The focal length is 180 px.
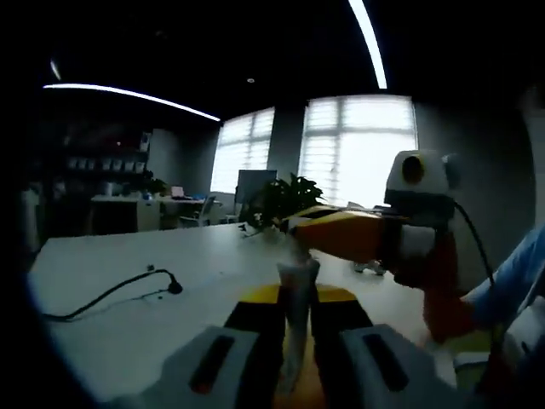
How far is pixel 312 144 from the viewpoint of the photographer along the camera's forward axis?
8.868 feet

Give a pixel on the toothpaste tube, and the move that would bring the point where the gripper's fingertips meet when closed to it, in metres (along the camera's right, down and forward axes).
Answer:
[297, 317], offset (0.006, 0.018, -0.024)

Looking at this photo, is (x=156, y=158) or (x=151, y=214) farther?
(x=156, y=158)

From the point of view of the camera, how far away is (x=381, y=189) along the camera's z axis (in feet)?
7.19

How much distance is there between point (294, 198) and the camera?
930mm

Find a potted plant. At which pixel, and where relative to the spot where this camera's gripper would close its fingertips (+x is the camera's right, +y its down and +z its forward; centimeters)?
(285, 201), offset (-2.9, -9.1, 80.2)

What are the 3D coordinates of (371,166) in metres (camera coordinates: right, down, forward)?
(1.097, -0.588, 2.249)

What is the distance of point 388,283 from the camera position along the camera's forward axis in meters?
0.51

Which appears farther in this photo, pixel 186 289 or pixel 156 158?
pixel 156 158

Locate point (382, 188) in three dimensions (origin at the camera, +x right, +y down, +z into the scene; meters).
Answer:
(1.220, -0.277, 2.182)

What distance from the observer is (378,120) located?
2.15 meters

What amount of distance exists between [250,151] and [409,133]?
2.81m

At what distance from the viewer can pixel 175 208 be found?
356.1 centimetres

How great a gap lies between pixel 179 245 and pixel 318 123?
267.1 centimetres

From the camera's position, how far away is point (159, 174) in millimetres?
3842

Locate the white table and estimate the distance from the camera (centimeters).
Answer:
[204,256], 59.0 centimeters

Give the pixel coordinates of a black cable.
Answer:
[110, 291]

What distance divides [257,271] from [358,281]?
1.085ft

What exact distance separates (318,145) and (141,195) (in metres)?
2.99

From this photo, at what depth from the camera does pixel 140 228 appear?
1.90 meters

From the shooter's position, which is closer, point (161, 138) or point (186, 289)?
point (186, 289)
